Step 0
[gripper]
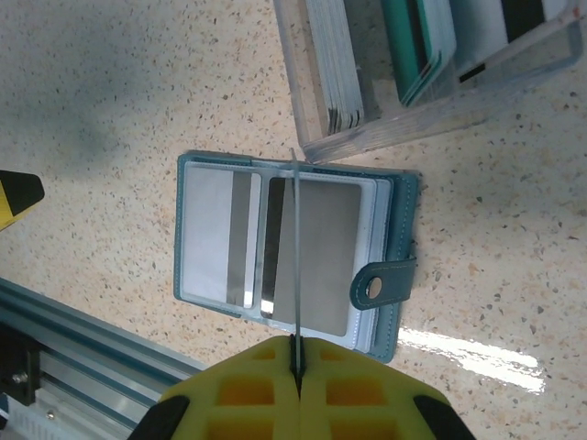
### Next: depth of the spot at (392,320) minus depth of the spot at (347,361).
~11.6 cm.

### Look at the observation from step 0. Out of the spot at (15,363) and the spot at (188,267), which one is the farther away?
The spot at (15,363).

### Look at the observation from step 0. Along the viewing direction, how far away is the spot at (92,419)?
~33.2 cm.

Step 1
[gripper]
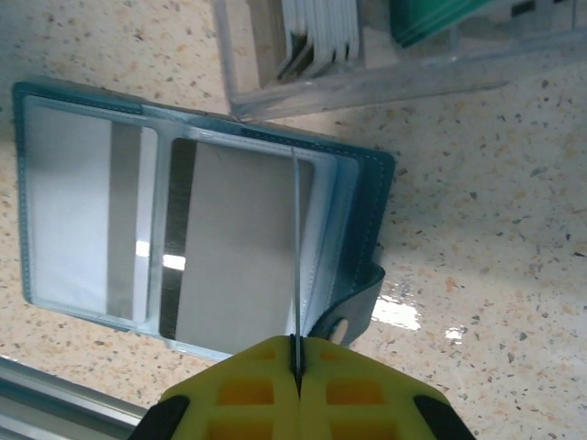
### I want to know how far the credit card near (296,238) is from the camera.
~13.2 cm.

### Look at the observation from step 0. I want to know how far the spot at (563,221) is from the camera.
~15.9 cm.

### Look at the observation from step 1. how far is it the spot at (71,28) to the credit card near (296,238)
~12.2 cm.

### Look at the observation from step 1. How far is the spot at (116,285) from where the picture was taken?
~15.6 cm.

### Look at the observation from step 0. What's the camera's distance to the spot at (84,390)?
~33.5 cm.

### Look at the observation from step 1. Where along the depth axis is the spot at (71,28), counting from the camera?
~14.2 cm.

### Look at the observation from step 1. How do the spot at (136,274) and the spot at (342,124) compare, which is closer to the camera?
The spot at (342,124).

